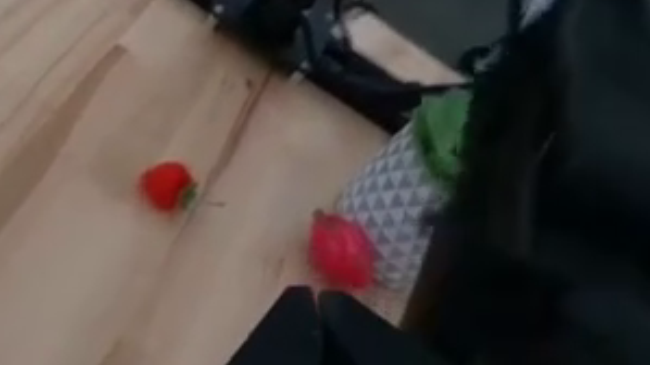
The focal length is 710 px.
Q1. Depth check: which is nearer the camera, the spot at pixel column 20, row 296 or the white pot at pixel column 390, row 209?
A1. The nearer one is the spot at pixel column 20, row 296.

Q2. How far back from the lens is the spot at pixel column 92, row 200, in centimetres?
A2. Maybe 54.3 cm.

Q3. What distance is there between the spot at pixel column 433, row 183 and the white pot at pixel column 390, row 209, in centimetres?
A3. It's about 4.8 cm.

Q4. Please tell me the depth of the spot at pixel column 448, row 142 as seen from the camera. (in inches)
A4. It's about 23.0 in away.

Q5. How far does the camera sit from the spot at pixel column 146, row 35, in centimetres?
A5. That's 68.4 cm.

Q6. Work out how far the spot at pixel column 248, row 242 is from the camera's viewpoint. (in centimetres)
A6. About 60.5 cm.

